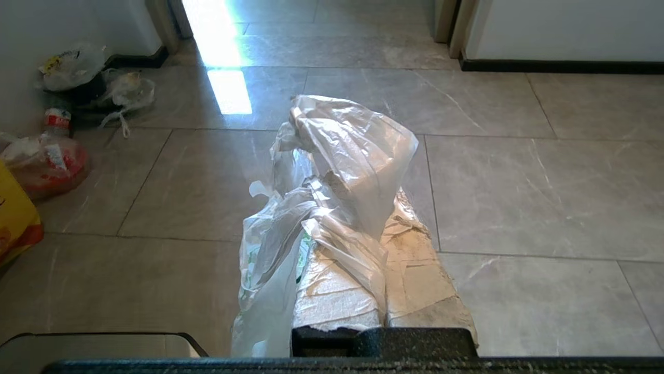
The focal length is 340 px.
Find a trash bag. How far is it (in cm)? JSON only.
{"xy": [44, 159], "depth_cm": 87.6}
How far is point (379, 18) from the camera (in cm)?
156.6
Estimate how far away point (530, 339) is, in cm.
67.1
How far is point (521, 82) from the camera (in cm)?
122.1
